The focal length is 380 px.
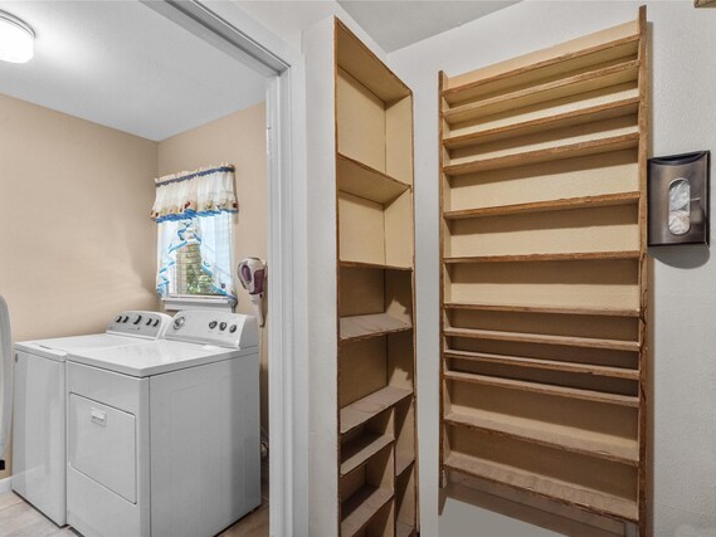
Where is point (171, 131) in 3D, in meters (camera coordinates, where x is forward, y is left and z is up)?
(3.12, 1.54, 1.13)

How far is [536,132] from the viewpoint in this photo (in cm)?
159

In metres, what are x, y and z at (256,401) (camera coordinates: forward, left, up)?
(2.21, 0.60, -0.78)

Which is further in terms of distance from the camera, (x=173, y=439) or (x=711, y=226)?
(x=173, y=439)

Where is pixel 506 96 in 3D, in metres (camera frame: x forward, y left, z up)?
(1.53, -0.60, 0.70)

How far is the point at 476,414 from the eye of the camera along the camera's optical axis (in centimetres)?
173

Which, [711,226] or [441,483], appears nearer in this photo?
[711,226]

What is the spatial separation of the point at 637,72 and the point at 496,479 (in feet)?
5.35

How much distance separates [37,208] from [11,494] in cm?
185

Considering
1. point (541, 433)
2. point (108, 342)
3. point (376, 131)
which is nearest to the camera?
point (541, 433)

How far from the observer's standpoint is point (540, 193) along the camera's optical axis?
1594 mm

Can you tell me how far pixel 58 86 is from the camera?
239 centimetres

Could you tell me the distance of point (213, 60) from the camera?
2160 millimetres

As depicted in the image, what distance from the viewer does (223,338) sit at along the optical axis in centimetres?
220

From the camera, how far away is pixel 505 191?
5.48 ft

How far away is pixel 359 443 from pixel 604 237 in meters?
1.33

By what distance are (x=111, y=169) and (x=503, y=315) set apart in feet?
10.2

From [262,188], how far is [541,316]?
6.38ft

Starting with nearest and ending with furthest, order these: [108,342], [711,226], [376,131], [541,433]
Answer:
[711,226], [541,433], [376,131], [108,342]

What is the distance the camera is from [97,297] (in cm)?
290

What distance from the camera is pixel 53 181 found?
269cm

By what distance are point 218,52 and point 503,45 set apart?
1.48 metres
